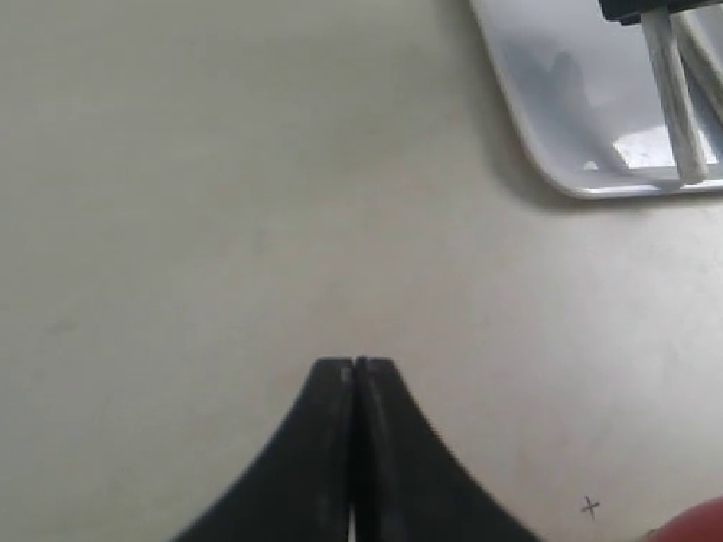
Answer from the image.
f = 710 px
[request] What's the z-distance of point (78, 381) from the camera (m)? Number only.
[reply] 0.262
[request] Find the depth of point (116, 498). Answer in m. Number only.
[reply] 0.252
[request] What's the depth of point (530, 156) in this frame (m)? Number only.
[reply] 0.364
[request] I want to know how far point (498, 199) is from the camera. Answer in m. Number only.
[reply] 0.356
[request] What depth does the camera see point (716, 467) at (m)? Number only.
[reply] 0.334
[request] What is the true 3D distance from point (716, 467) to point (116, 498) (m)? Number only.
[reply] 0.259
[request] How far is point (273, 39) from where the picture was taken (m)? Number only.
[reply] 0.353
[request] Quick one: depth of point (312, 163) (m)? Number only.
[reply] 0.330
